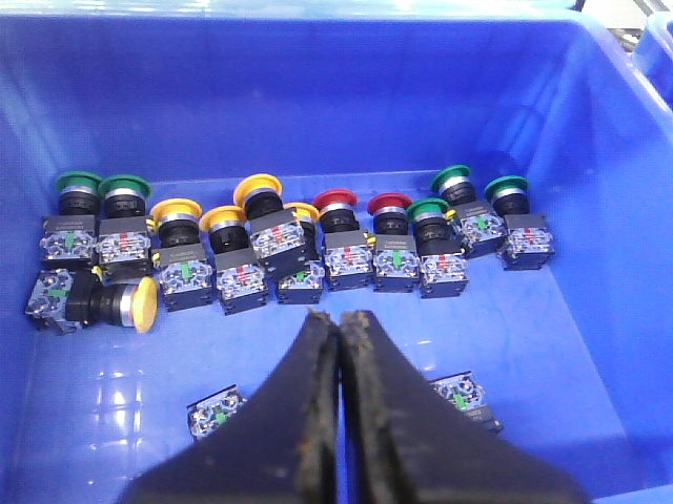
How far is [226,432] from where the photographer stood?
0.067 m

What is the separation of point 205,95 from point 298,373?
326mm

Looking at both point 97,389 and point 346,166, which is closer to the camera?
point 97,389

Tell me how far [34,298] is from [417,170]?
32.6cm

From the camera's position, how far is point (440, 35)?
0.369 m

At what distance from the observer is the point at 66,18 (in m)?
0.314

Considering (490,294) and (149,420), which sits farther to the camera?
(490,294)

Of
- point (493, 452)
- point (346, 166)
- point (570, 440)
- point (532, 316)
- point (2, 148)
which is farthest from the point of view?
point (346, 166)

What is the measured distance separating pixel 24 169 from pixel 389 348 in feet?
1.146

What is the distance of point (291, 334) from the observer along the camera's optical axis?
0.384m

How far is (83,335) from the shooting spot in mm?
357

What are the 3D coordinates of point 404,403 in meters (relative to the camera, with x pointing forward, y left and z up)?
(0.074, -0.010, -0.025)

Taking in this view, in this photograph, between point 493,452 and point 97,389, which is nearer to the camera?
point 493,452

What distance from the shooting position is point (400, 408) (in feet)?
0.240

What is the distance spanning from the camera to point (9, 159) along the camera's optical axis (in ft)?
1.099

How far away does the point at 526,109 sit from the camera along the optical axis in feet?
1.448

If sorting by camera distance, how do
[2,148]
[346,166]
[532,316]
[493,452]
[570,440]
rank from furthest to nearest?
[346,166]
[532,316]
[570,440]
[2,148]
[493,452]

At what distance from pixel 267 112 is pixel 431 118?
137 millimetres

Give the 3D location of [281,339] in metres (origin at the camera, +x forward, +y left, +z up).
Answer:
(0.381, 0.041, -0.080)

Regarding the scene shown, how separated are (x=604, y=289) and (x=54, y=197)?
41.2 cm

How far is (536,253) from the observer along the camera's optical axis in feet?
1.366

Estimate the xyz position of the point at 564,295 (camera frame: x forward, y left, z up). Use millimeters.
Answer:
(421, -183, -53)
